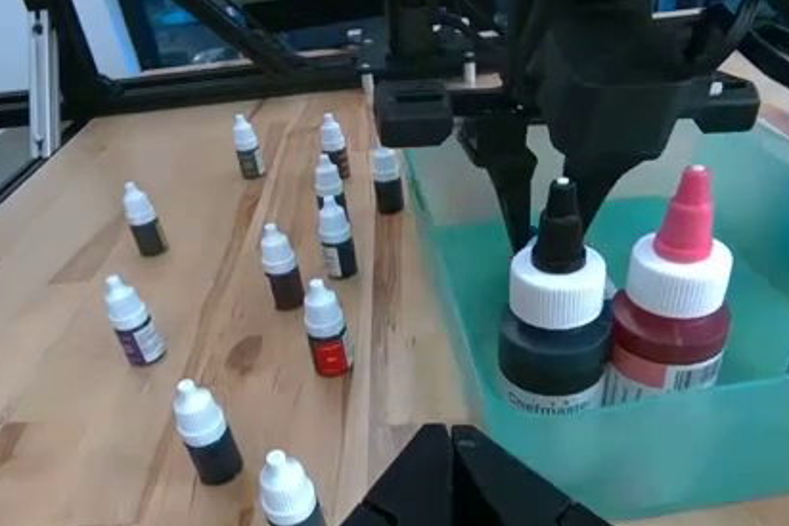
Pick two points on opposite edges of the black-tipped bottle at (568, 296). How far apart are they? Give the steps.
True span ≈ 2.7 cm
Edges: (510, 296), (602, 296)
Apparent span = 602 - 510 = 92 px
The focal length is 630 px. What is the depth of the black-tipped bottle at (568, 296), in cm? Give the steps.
Depth = focal length * true span / apparent span = 630 * 2.7 / 92 = 18.5 cm
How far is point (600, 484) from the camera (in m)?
0.20
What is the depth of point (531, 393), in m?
0.20
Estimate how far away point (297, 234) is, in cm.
41.5
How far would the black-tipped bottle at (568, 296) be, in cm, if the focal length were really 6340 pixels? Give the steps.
Depth = focal length * true span / apparent span = 6340 * 2.7 / 92 = 186.1 cm
